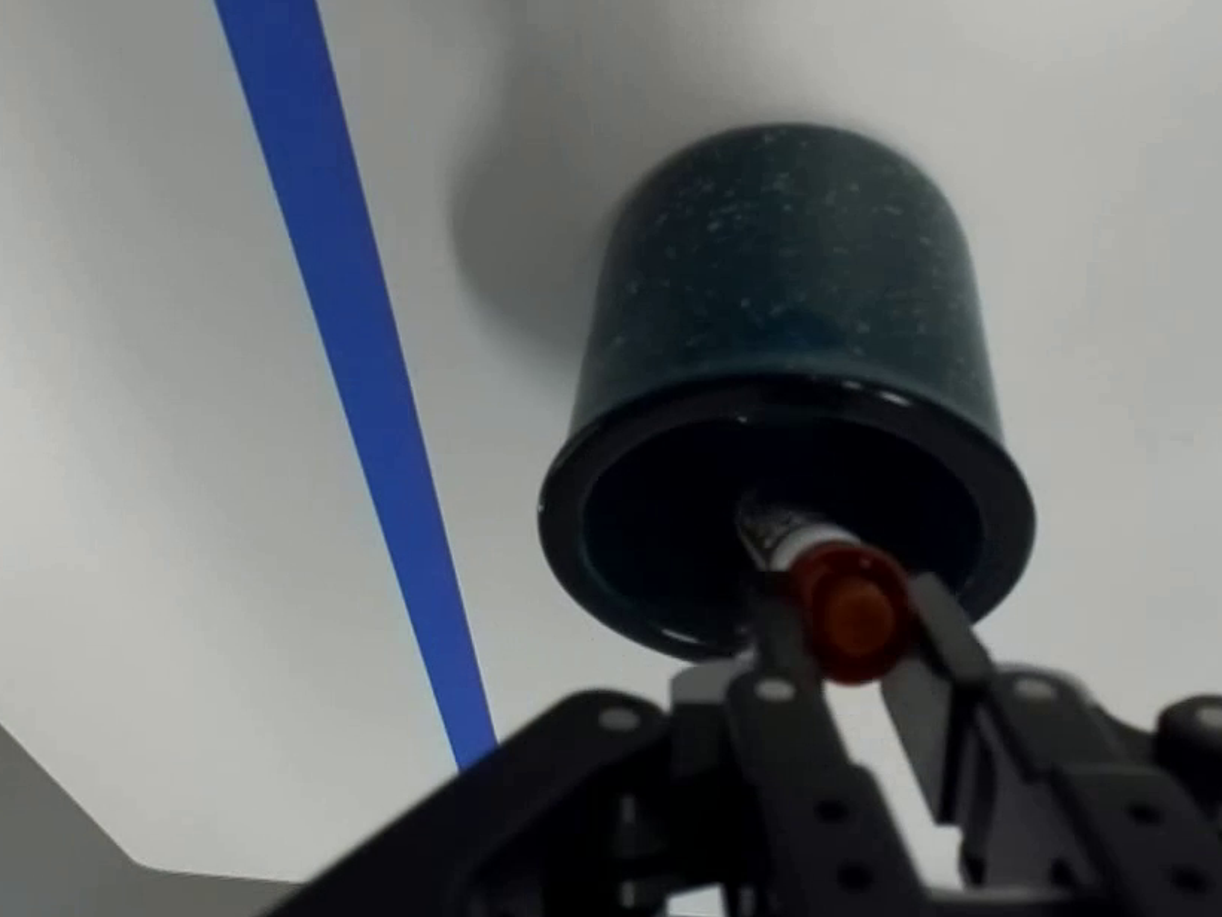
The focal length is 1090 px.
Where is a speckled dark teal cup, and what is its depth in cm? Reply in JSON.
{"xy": [783, 358], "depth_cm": 20.0}
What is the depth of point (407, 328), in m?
0.316
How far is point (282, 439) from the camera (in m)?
0.360
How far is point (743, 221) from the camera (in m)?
0.232
